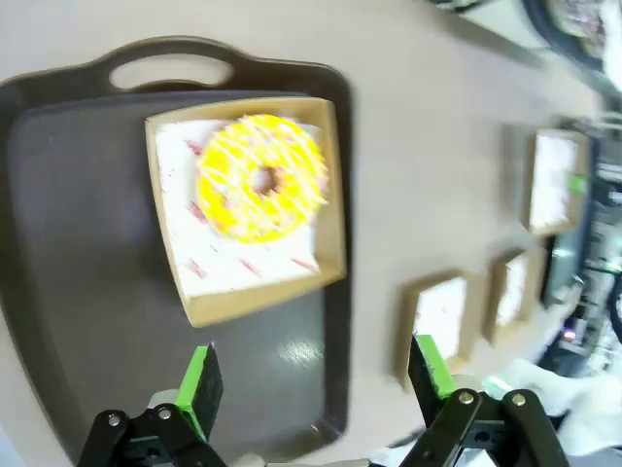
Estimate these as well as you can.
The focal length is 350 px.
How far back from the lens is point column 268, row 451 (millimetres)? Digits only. 333
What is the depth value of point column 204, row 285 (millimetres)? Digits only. 259
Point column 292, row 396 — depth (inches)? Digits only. 13.3
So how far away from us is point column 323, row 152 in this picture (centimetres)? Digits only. 26.0
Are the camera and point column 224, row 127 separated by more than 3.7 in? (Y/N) Y
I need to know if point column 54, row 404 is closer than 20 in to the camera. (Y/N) Y
